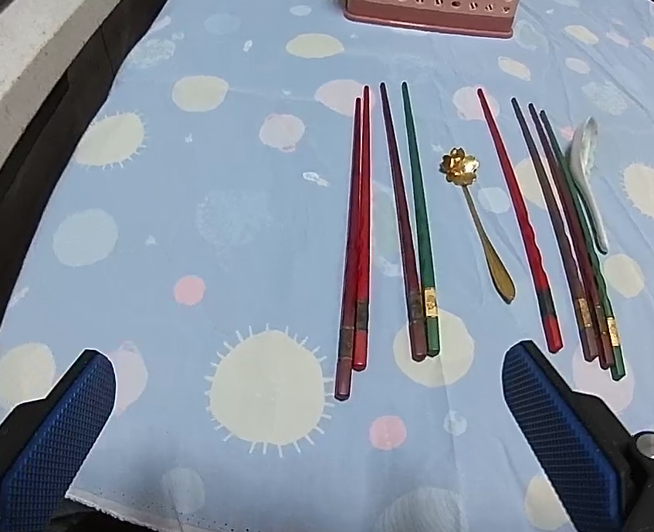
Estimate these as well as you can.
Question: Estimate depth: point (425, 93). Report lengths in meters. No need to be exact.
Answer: Roughly 0.38m.

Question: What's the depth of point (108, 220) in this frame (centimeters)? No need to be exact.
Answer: Depth: 30cm.

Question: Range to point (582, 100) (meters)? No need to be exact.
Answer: 0.39m.

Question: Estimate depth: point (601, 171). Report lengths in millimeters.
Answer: About 337mm from the camera.

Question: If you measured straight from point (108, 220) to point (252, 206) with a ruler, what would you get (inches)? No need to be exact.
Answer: That's roughly 4in.

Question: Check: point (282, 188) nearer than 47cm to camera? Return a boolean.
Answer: true

